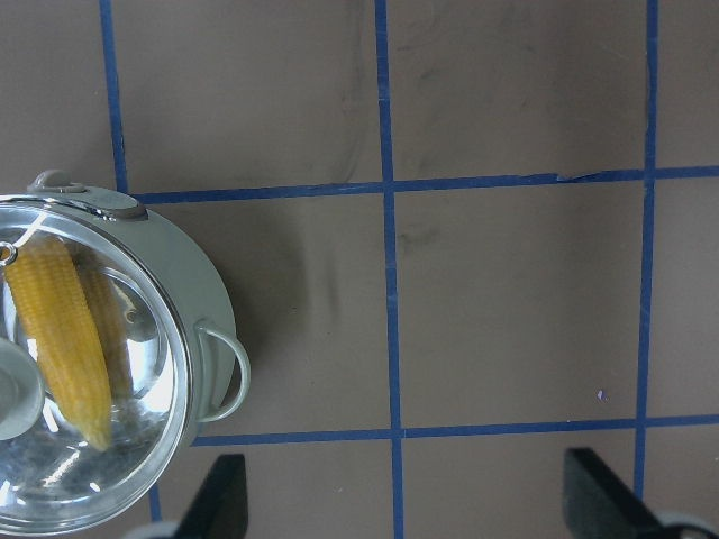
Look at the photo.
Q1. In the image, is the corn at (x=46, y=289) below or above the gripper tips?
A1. Above.

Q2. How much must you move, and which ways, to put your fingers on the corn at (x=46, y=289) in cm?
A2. 25 cm left, then 2 cm up, then 24 cm forward.

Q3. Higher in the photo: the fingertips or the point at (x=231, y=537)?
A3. The fingertips.

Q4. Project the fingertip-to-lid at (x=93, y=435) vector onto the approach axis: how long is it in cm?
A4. ~23 cm.

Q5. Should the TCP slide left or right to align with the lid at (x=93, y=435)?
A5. Left.

